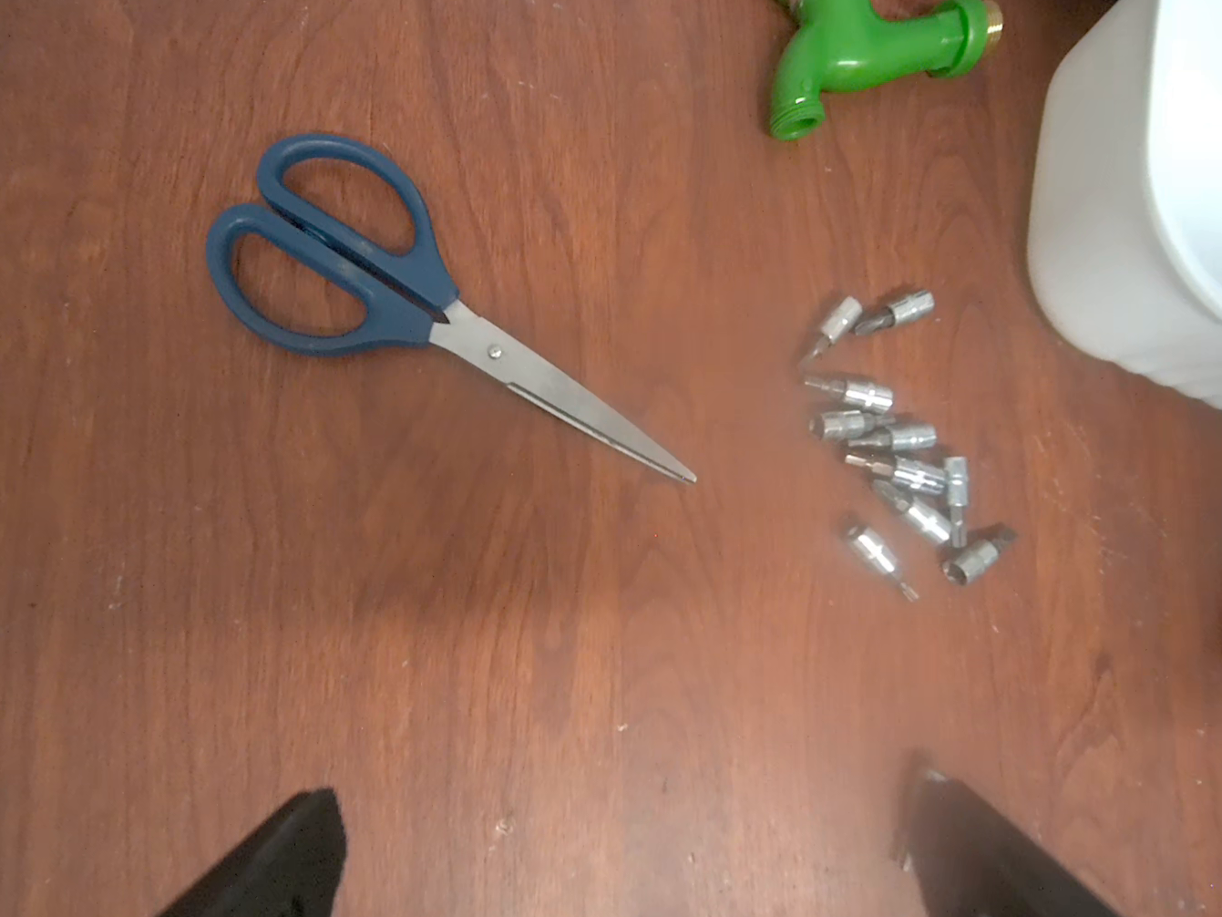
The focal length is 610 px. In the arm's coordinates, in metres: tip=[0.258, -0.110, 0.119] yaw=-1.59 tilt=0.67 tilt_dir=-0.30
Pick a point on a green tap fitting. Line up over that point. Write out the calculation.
Green tap fitting: at (850, 48)
Going straight down, the gripper lands at: (564, 682)
Offset right in the image: about 0.100 m
Offset up in the image: about 0.214 m
Image right, in the arm's axes = (cos(yaw), sin(yaw)) = (cos(-1.59), sin(-1.59)) = (-0.019, -1.000)
Image up, in the arm's axes = (-sin(yaw), cos(yaw)) = (1.000, -0.019)
Move = offset right * image right + offset up * image up = 0.100 * (-0.019, -1.000) + 0.214 * (1.000, -0.019) = (0.212, -0.104) m
New position = tip + move = (0.258, -0.110) + (0.212, -0.104) = (0.470, -0.214) m
Length of the move = sqrt(0.212^2 + (-0.104)^2) = 0.236 m
Lined up before moving (within 0.02 m)? 0.236 >= 0.02, so no
